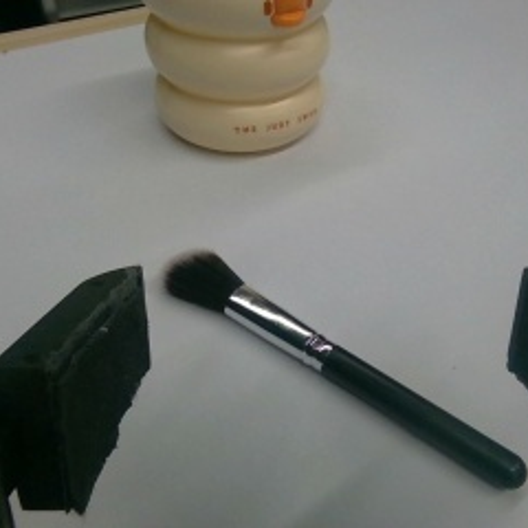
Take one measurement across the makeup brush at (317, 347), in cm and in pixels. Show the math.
Real size ≈ 15.8 cm
Edge pixels: (174, 262), (524, 470)
Size in the image = sqrt((524 - 174)^2 + (470 - 262)^2) = 407 px
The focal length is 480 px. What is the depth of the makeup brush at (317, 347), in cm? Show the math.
Distance from the camera = focal length * real size / size in the image = 480 * 15.8 / 407 = 18.6 cm
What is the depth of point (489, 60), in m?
0.396
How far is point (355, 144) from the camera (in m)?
0.299
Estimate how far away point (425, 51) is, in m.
0.401
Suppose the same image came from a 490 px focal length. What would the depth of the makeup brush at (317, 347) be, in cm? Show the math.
Distance from the camera = focal length * real size / size in the image = 490 * 15.8 / 407 = 19.0 cm
